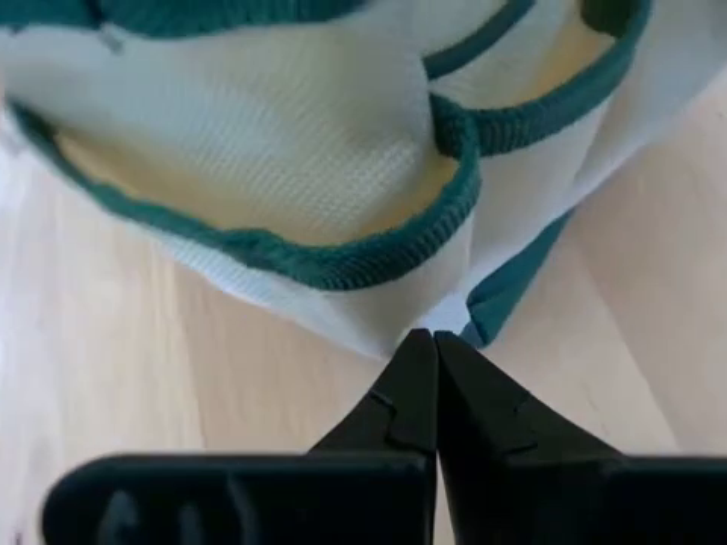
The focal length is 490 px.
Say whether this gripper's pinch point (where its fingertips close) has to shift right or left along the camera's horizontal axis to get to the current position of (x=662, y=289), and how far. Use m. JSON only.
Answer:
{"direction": "right", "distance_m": 0.082}

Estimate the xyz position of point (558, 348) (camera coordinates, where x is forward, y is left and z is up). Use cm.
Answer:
(15.6, -6.3, -2.5)

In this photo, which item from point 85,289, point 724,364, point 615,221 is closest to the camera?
point 724,364

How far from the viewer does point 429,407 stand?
2.77 inches

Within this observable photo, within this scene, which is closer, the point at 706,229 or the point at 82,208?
the point at 706,229

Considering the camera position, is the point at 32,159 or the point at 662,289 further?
the point at 32,159

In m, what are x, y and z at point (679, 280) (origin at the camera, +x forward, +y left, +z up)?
(0.157, -0.104, -0.003)

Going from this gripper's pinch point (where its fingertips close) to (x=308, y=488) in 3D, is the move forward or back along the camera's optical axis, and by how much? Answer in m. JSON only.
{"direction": "back", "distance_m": 0.074}

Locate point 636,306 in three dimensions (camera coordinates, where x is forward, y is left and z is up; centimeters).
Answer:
(15.6, -9.0, -1.1)

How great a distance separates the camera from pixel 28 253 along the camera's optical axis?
203 millimetres

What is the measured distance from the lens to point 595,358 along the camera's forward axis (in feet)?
0.501

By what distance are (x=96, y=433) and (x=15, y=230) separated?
9.6 cm

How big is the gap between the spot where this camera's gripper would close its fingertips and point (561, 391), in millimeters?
65

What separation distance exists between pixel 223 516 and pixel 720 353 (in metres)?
0.165

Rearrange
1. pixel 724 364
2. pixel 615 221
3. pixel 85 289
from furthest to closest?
pixel 85 289, pixel 615 221, pixel 724 364

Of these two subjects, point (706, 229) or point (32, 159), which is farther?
point (32, 159)

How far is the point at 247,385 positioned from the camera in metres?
0.169

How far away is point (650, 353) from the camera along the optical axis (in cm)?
15.0

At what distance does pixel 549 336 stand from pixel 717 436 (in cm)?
5.5

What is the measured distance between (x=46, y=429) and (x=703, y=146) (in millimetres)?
254

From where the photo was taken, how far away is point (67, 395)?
0.585ft

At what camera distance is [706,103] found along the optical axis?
17.7cm

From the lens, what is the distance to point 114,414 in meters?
0.173

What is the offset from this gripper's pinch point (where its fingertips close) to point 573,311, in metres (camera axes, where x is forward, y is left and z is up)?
(0.051, -0.053, 0.005)

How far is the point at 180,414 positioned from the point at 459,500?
11.7 cm

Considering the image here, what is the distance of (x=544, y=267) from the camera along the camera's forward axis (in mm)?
166

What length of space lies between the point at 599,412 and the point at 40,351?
0.195m
